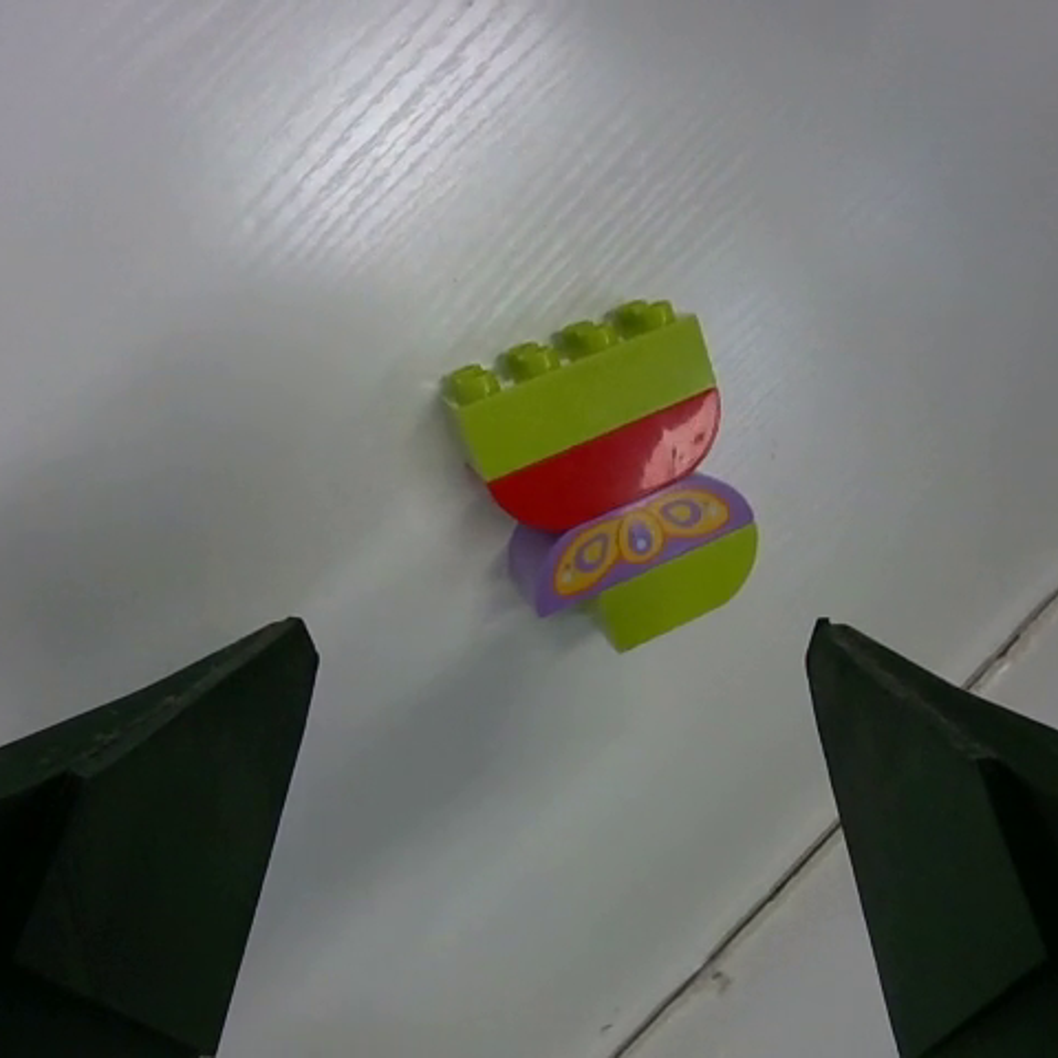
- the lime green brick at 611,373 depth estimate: 20.7 cm.
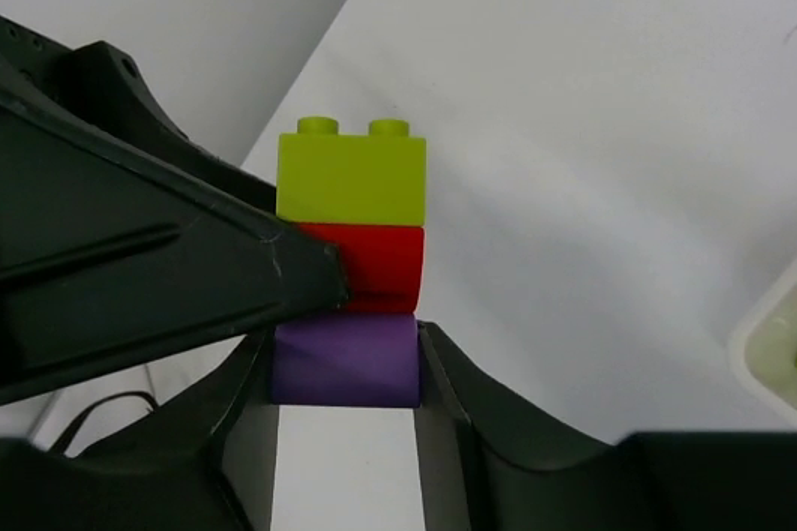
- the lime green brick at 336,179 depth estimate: 12.7 cm.
